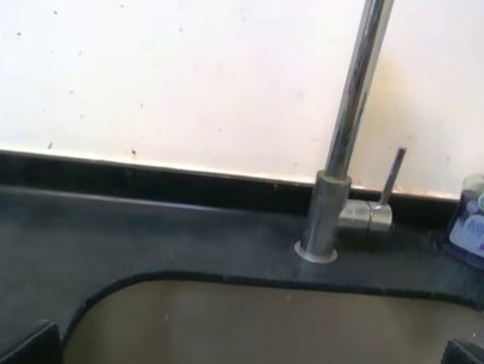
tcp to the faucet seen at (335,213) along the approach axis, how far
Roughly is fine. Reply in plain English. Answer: Approximately 30 centimetres.
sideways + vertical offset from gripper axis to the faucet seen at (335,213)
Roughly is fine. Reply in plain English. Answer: To line the gripper up with the faucet seen at (335,213) in its own frame, it should move 9 centimetres right and 13 centimetres down.
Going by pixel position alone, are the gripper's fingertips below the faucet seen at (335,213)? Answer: Yes.
